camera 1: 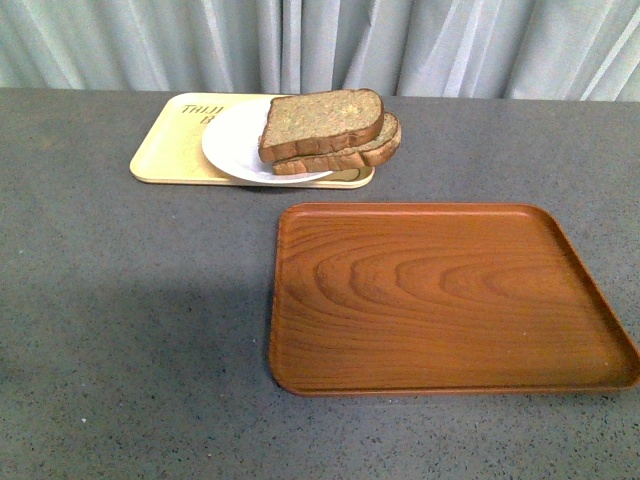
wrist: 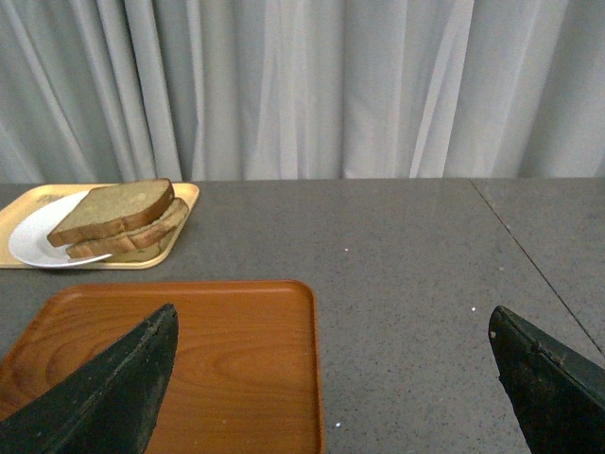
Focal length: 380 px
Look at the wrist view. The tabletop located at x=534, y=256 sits fifty centimetres from the camera.
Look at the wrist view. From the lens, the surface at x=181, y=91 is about sixty-two centimetres away.
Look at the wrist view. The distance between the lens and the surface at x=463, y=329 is forty centimetres.
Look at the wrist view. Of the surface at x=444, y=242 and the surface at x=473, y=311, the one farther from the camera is the surface at x=444, y=242.
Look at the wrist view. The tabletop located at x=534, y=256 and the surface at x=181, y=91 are fifty-nine centimetres apart.
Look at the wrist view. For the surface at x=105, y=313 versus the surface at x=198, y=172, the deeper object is the surface at x=198, y=172.
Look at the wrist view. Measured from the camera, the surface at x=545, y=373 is eight centimetres away.
